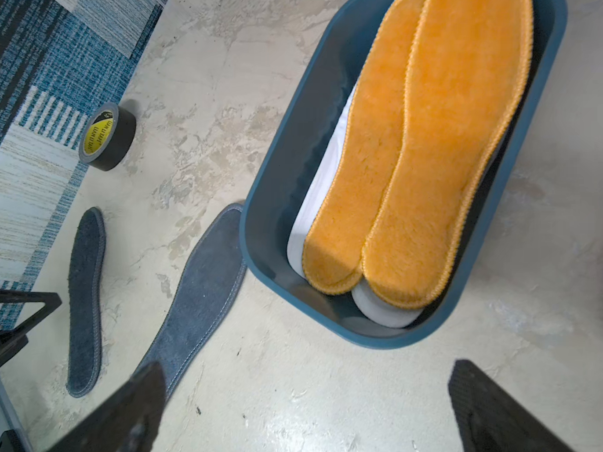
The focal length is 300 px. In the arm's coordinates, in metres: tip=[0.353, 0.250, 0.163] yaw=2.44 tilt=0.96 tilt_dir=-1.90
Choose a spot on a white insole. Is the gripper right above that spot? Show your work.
White insole: pixel (393, 317)
Going straight down, the gripper lands at: (402, 365)
Offset right in the picture ≈ 0.002 m
Offset up in the picture ≈ 0.029 m
Picture right, in the arm's axes = (cos(yaw), sin(yaw)) = (cos(2.44), sin(2.44)) = (-0.764, 0.645)
Picture up, in the arm's axes = (-sin(yaw), cos(yaw)) = (-0.645, -0.764)
Move = offset right × picture right + offset up × picture up = 0.002 × (-0.764, 0.645) + 0.029 × (-0.645, -0.764) = (-0.020, -0.021) m
New position = tip + move = (0.353, 0.250) + (-0.020, -0.021) = (0.333, 0.229) m
Distance to move = √((-0.020)² + (-0.021)²) = 0.029 m
Lined up (within 0.02 m)? 0.029 ≥ 0.02, so no
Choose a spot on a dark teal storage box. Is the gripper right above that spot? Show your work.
Dark teal storage box: pixel (291, 164)
Going straight down, the gripper lands at: (402, 365)
Offset right in the picture ≈ -0.068 m
Offset up in the picture ≈ 0.149 m
Picture right, in the arm's axes = (cos(yaw), sin(yaw)) = (cos(2.44), sin(2.44)) = (-0.764, 0.645)
Picture up, in the arm's axes = (-sin(yaw), cos(yaw)) = (-0.645, -0.764)
Move = offset right × picture right + offset up × picture up = -0.068 × (-0.764, 0.645) + 0.149 × (-0.645, -0.764) = (-0.044, -0.158) m
New position = tip + move = (0.353, 0.250) + (-0.044, -0.158) = (0.309, 0.092) m
Distance to move = √((-0.044)² + (-0.158)²) = 0.164 m
Lined up (within 0.02 m)? 0.164 ≥ 0.02, so no
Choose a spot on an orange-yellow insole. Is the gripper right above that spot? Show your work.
Orange-yellow insole: pixel (472, 48)
Going straight down, the gripper lands at: (402, 365)
Offset right in the picture ≈ 0.082 m
Offset up in the picture ≈ 0.186 m
Picture right, in the arm's axes = (cos(yaw), sin(yaw)) = (cos(2.44), sin(2.44)) = (-0.764, 0.645)
Picture up, in the arm's axes = (-sin(yaw), cos(yaw)) = (-0.645, -0.764)
Move = offset right × picture right + offset up × picture up = 0.082 × (-0.764, 0.645) + 0.186 × (-0.645, -0.764) = (-0.183, -0.089) m
New position = tip + move = (0.353, 0.250) + (-0.183, -0.089) = (0.170, 0.161) m
Distance to move = √((-0.183)² + (-0.089)²) = 0.203 m
Lined up (within 0.02 m)? 0.203 ≥ 0.02, so no
